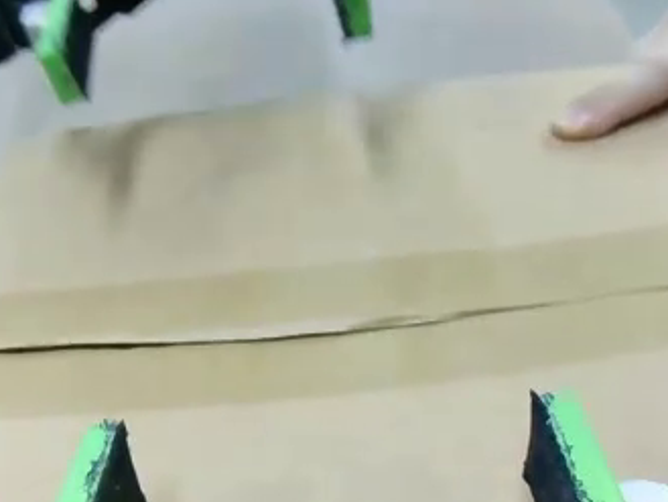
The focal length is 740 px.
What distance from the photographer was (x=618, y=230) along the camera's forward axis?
0.216m

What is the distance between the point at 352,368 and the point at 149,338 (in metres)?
0.059

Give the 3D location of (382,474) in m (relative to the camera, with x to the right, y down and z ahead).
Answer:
(0.012, 0.052, 0.167)

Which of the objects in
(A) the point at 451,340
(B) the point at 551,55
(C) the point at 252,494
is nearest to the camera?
(C) the point at 252,494

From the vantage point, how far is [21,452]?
7.09 inches

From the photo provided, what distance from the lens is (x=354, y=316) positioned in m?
0.204

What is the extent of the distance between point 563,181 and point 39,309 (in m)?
0.173

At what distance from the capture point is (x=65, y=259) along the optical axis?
233 millimetres

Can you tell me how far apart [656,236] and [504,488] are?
9.8 cm

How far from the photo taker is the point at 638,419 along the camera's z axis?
0.169 m

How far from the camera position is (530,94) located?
27.4 centimetres

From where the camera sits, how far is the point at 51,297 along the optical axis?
0.724ft

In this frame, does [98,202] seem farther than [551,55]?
No

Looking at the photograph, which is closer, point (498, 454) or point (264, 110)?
point (498, 454)

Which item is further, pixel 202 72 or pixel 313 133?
pixel 202 72

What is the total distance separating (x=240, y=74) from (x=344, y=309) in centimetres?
35.2

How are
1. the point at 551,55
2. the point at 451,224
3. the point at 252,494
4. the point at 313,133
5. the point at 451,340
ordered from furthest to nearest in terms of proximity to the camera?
the point at 551,55 > the point at 313,133 > the point at 451,224 > the point at 451,340 > the point at 252,494

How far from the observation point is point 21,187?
0.876 ft

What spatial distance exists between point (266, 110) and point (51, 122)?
285mm

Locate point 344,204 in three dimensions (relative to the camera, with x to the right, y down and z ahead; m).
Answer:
(0.003, -0.015, 0.238)

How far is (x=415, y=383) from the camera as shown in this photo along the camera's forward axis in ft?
0.608

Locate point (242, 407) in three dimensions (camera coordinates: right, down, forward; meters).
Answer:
(-0.023, 0.040, 0.185)

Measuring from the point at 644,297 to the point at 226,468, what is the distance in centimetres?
12.2
